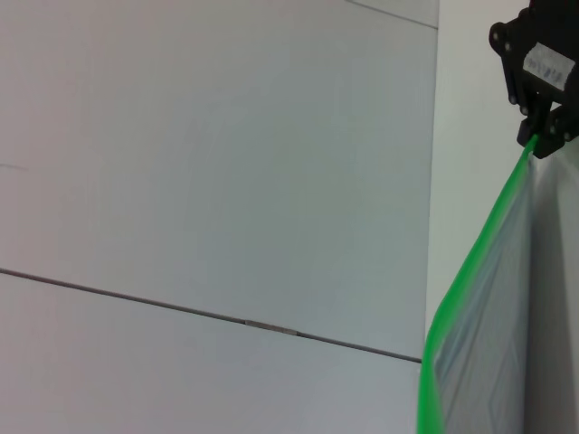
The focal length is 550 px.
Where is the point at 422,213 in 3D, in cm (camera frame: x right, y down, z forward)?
(13.5, -0.5, 53.4)

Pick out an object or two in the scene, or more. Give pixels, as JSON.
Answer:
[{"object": "zipper", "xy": [471, 271]}]

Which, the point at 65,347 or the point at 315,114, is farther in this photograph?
the point at 315,114

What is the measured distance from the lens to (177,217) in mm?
475

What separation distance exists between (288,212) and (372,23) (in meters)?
0.252

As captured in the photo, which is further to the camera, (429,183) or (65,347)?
(429,183)

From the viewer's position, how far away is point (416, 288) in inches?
19.80

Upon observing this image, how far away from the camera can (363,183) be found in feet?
1.737

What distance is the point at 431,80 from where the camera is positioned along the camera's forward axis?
0.598 meters

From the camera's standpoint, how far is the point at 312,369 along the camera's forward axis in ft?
1.498

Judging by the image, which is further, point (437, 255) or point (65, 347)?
point (437, 255)

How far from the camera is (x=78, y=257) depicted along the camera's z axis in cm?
44.4

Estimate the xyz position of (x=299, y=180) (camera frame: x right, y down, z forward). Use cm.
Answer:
(1.5, -3.7, 51.5)

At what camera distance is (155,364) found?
0.428m

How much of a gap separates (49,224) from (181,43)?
0.219 metres

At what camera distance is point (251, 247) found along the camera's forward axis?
0.480 m

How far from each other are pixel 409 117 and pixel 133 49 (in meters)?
0.282
